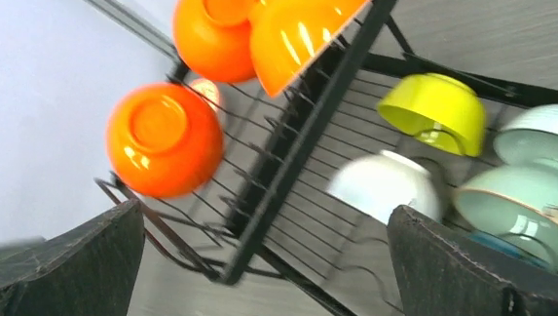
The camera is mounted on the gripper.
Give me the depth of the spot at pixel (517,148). About 14.3 inches.
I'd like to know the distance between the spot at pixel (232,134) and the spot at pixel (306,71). Around 17.0 inches, point to point.
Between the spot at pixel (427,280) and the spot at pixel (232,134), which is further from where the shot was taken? I'd go with the spot at pixel (232,134).
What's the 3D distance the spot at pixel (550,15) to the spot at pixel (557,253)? They're about 11.5 inches apart.
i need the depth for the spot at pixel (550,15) I'd say 18.5 inches.
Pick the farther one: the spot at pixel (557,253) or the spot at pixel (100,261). The more distant is the spot at pixel (557,253).
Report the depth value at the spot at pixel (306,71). 12.0 inches.
